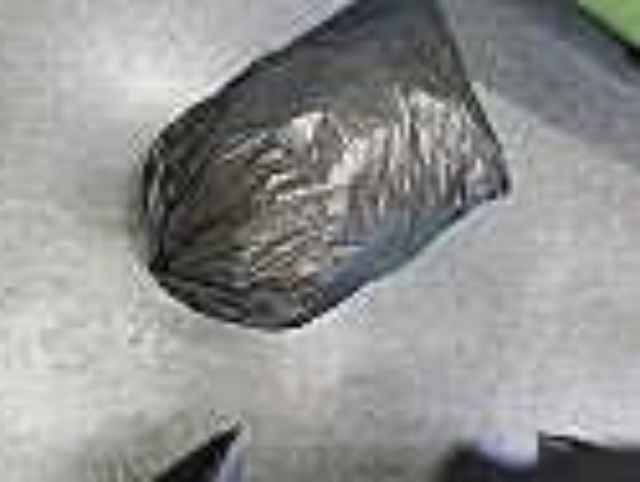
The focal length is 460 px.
[request] Let me know the depth of the point at (243, 28).
[reply] about 57.4cm
[request] ok so the point at (243, 94) and the point at (468, 23), which one is further away from the camera in this shot
[reply] the point at (468, 23)
[request] Tell me the distance between the camera and the shiny black trash bag at (325, 171).
[reply] about 36.9cm
[request] Distance of the point at (99, 382) from the lens?
[reply] about 51.8cm
[request] whether the point at (458, 279) is farther from the viewer than the point at (606, 412)
(Y/N)
[reply] N
[request] Report the depth value at the point at (294, 202).
[reply] about 36.4cm
[request] How far apart are the shiny black trash bag at (325, 171) and the point at (294, 202) in real space, point to point?
[reply] about 3.5cm
